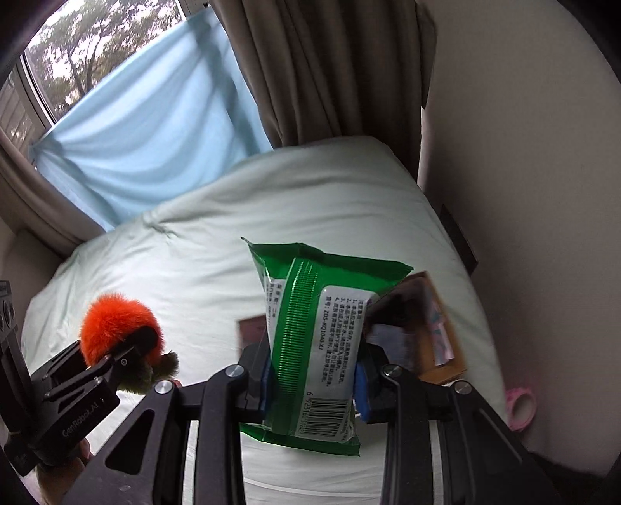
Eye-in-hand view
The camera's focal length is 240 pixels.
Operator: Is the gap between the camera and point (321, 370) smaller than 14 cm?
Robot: Yes
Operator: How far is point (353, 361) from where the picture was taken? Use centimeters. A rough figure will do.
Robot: 9 cm
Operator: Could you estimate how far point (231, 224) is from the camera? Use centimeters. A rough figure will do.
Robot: 58 cm
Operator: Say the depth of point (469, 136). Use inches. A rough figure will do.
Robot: 18 in
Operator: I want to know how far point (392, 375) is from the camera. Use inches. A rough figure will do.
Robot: 3 in
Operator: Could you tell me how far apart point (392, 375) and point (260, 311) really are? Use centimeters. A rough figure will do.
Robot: 39 cm
